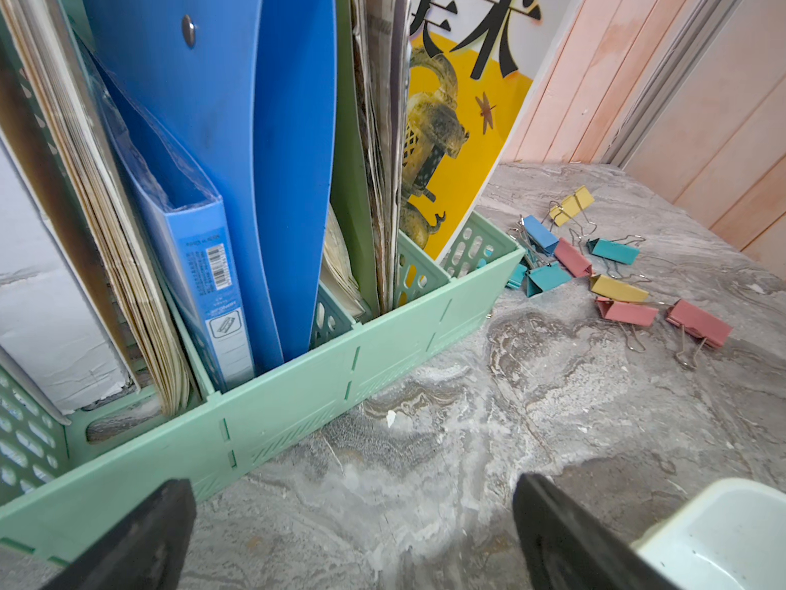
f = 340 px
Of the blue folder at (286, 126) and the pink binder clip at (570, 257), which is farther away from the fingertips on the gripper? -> The pink binder clip.
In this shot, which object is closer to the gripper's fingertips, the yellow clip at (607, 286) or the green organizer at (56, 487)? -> The green organizer.
